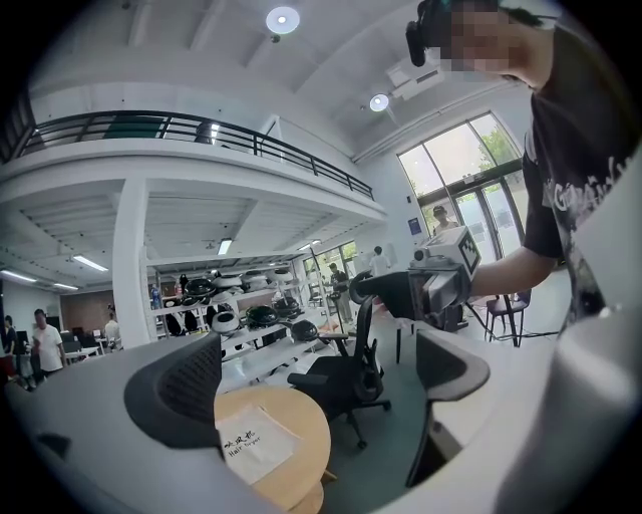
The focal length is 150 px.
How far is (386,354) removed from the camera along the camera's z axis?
5.653 ft

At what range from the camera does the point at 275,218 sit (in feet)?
10.170

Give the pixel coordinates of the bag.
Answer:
(247, 442)

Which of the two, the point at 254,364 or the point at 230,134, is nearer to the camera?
the point at 254,364

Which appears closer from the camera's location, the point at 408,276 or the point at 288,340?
the point at 408,276

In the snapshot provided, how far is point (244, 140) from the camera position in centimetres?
190.2

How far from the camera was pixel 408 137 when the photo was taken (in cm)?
351.3

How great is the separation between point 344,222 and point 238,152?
348.7 centimetres

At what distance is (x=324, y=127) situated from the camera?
357.6 cm

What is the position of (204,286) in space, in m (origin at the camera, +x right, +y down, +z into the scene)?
(-1.136, 0.260, 1.211)

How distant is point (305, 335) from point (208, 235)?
2842 millimetres

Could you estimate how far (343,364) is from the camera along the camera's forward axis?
102.6cm

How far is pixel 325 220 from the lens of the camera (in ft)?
12.235

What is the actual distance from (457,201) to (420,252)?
482.9 cm

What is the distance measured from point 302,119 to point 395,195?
3.371 meters

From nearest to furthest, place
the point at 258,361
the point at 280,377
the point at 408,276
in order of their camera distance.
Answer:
the point at 408,276
the point at 258,361
the point at 280,377

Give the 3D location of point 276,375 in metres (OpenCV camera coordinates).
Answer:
(-0.711, 1.745, 1.885)

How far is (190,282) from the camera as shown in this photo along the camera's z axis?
3.914 ft
